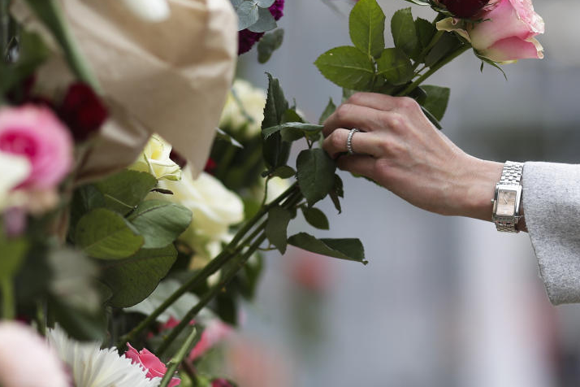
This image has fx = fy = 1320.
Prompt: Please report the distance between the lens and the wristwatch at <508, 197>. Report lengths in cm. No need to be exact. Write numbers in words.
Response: ninety-nine centimetres

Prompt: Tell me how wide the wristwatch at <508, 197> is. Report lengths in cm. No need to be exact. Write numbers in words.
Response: two centimetres

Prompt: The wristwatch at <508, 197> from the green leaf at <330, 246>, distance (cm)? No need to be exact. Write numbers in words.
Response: fifteen centimetres

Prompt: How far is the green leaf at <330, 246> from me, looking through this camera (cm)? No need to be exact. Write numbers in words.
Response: ninety-three centimetres

